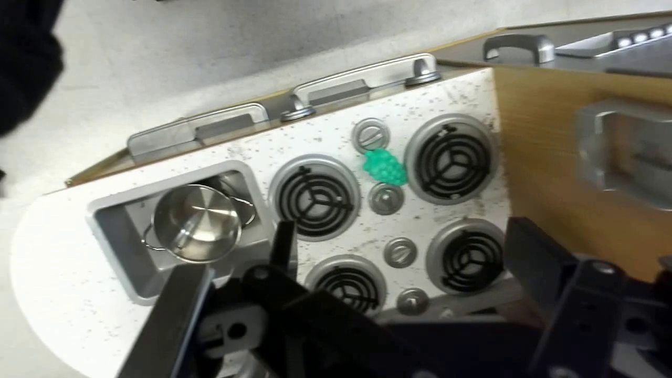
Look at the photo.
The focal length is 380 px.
width (the burner at pixel (454, 164)) (centimeters): 13
the stove at pixel (368, 231) camera distance (centimeters): 58
sensor-to-sink at pixel (119, 247) distance (centimeters): 57
